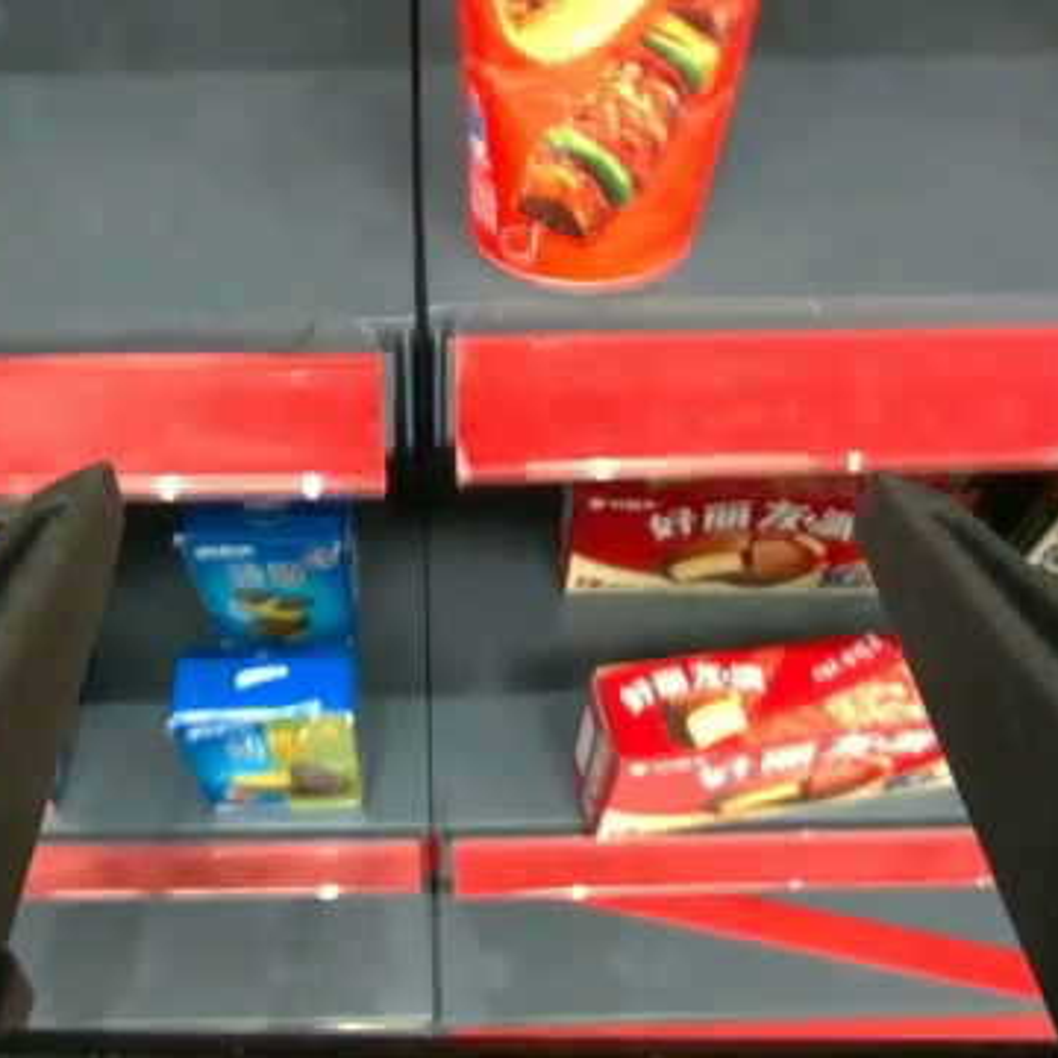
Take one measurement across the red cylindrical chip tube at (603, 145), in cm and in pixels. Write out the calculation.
True size ≈ 6.5 cm
Opposite edges: (468, 145), (718, 145)
Size in pixels = 718 − 468 = 250 px
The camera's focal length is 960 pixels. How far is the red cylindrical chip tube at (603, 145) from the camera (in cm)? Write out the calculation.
Depth = focal length × true size / size in pixels = 960 × 6.5 / 250 = 25.0 cm
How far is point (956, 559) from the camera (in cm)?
10.4
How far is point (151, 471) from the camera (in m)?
0.282
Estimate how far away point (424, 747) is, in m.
0.630
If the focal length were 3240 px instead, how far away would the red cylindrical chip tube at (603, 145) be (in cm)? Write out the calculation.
Depth = focal length × true size / size in pixels = 3240 × 6.5 / 250 = 84.2 cm
